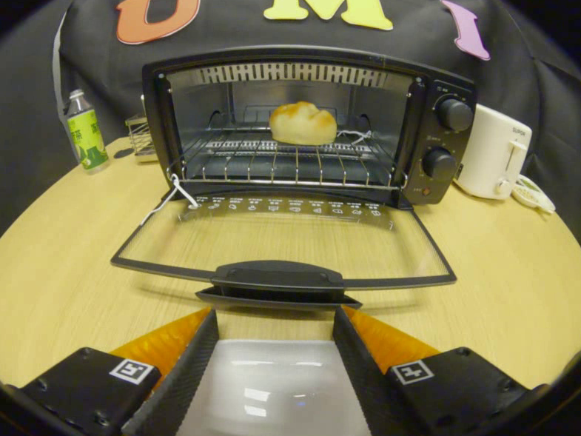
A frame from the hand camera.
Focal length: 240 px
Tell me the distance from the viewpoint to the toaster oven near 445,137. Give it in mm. 193 millimeters
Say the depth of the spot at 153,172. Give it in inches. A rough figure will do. 14 inches
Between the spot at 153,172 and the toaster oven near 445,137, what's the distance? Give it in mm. 418 millimeters
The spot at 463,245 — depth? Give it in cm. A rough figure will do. 23 centimeters
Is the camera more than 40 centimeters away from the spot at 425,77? no
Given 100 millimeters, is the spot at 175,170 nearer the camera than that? no
